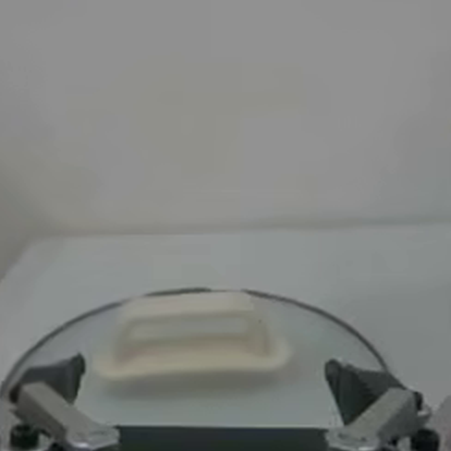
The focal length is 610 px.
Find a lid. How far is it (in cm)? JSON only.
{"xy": [204, 359], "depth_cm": 41.7}
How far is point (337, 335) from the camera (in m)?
0.493
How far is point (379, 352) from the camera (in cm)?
46.9
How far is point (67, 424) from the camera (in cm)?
15.0
